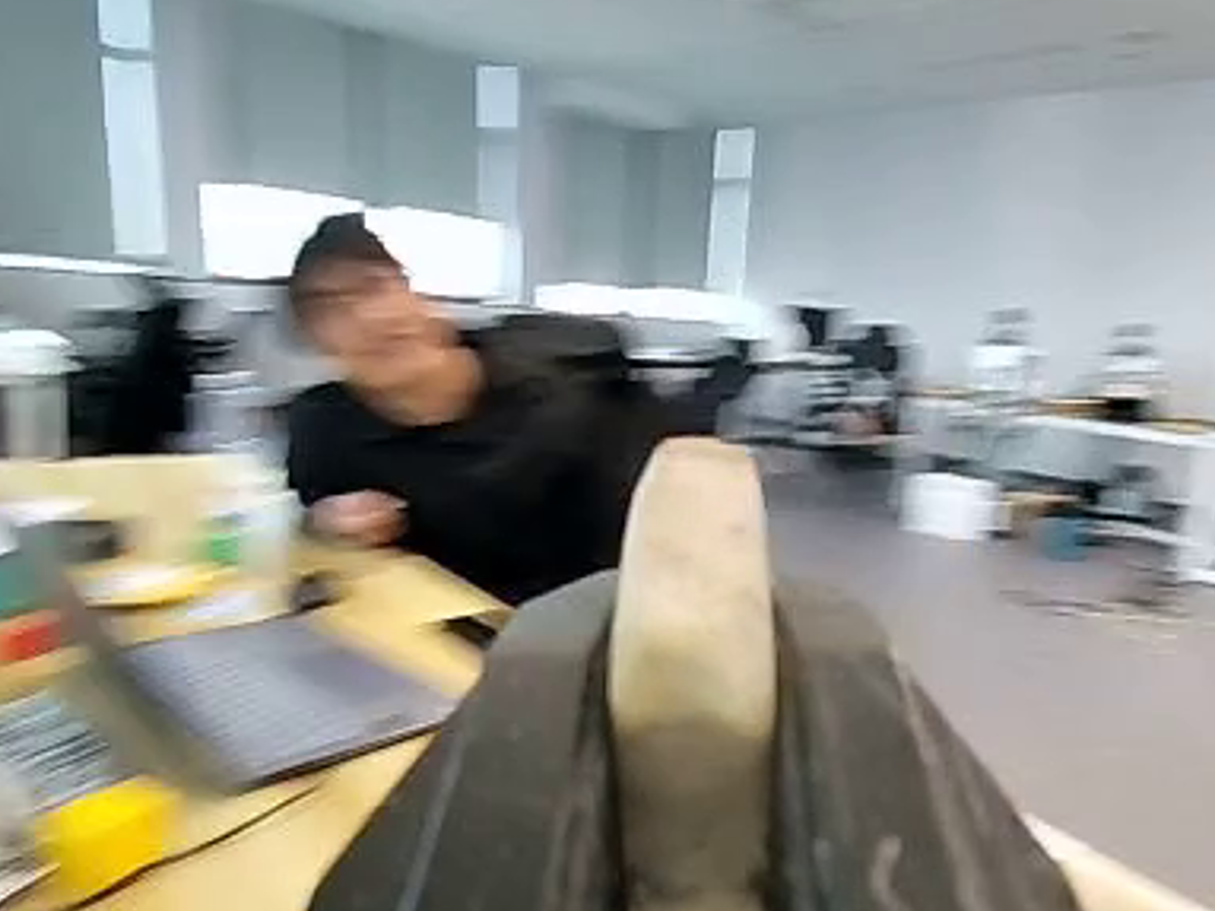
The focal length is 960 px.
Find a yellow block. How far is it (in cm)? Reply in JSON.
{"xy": [112, 830], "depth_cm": 59.6}
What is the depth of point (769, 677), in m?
0.074
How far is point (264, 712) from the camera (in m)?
0.814
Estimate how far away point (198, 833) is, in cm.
65.9
